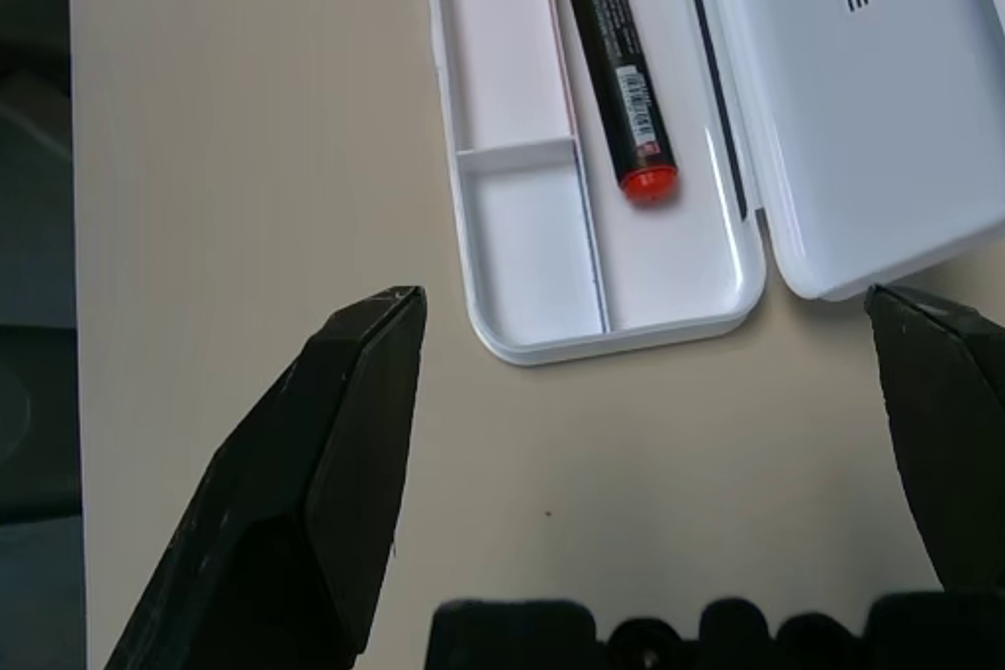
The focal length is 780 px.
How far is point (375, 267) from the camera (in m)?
0.233
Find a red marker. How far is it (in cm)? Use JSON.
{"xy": [647, 173], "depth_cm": 22.2}
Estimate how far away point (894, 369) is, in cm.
11.5
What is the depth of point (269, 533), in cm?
7.5
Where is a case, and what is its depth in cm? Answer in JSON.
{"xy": [857, 83], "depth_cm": 19.1}
